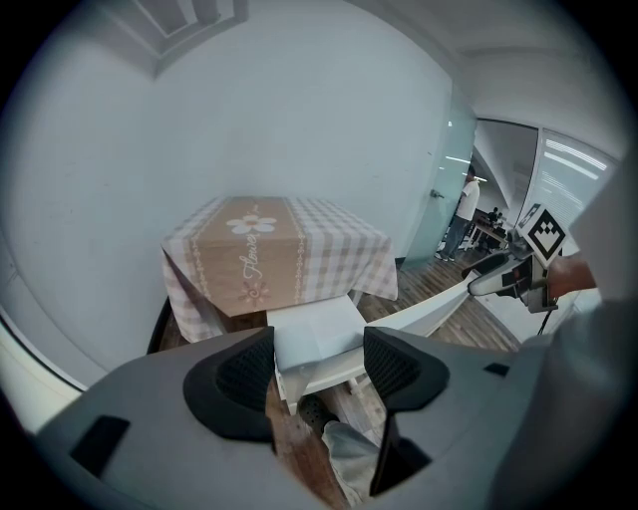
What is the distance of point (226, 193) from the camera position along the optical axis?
0.834m

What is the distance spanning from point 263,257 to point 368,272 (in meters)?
0.469

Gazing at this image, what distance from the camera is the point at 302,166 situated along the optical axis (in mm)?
928

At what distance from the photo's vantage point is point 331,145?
91.4 cm

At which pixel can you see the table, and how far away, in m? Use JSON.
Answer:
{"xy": [280, 244], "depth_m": 0.439}

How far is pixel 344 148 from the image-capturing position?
3.125 ft

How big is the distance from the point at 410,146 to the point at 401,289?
1429 millimetres

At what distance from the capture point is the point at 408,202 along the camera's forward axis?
4.697 ft

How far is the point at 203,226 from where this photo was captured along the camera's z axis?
0.419 metres

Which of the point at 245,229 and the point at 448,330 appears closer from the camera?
the point at 245,229

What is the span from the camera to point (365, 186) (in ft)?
3.838

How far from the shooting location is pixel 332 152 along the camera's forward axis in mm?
942

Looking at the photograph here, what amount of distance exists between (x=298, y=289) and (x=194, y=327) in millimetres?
426

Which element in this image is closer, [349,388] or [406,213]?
[349,388]

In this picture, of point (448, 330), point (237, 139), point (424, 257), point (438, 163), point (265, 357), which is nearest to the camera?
point (265, 357)

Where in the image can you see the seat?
(314, 330)

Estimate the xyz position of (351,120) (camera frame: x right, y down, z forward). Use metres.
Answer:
(0.219, -0.962, 0.848)

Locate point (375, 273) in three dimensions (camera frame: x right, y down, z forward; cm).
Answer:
(25.3, 8.6, 67.1)

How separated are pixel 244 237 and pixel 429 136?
1.879m
